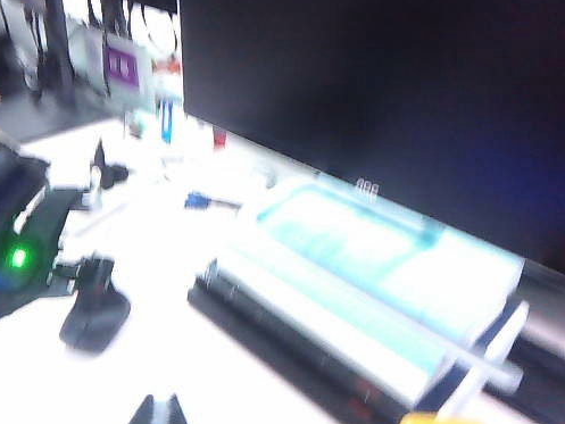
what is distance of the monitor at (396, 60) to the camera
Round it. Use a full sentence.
The estimated depth of the monitor at (396, 60) from the camera is 42 centimeters.
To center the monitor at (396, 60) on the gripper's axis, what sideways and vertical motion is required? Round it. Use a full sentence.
To line the gripper up with the monitor at (396, 60) in its own frame, it should move 15 centimeters to the right and 4 centimeters down.
